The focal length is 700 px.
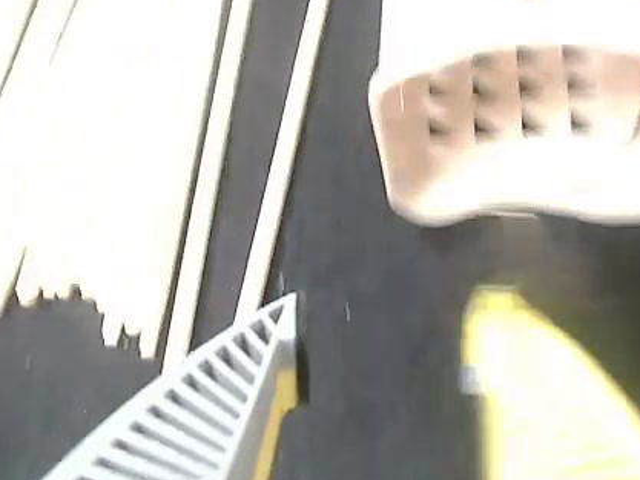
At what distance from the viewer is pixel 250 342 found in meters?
0.118

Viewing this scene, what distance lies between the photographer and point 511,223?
0.219 meters

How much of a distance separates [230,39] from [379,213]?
0.098 m

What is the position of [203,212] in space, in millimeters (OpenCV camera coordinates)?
(-40, -10, 240)

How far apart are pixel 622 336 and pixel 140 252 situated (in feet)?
0.505

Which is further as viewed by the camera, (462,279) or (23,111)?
(23,111)

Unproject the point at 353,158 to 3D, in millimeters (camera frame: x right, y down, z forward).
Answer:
(12, -28, 240)

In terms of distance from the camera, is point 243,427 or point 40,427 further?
point 40,427

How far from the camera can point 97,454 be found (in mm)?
93

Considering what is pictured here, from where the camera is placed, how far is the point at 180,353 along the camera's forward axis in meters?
0.220

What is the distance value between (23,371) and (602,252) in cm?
18.5

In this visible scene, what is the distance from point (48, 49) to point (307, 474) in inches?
7.99

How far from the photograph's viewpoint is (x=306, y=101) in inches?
9.98

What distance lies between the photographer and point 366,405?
0.205 meters

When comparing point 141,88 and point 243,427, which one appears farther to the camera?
point 141,88

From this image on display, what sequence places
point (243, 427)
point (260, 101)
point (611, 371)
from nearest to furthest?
point (243, 427), point (611, 371), point (260, 101)

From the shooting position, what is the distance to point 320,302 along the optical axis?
0.220m

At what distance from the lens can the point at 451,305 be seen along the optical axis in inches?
8.33

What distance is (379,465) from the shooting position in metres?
0.197

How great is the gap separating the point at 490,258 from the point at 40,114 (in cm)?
18.1

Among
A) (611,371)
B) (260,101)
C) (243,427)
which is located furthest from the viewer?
(260,101)

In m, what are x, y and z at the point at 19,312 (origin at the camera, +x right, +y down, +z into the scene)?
(-0.101, 0.024, 0.240)
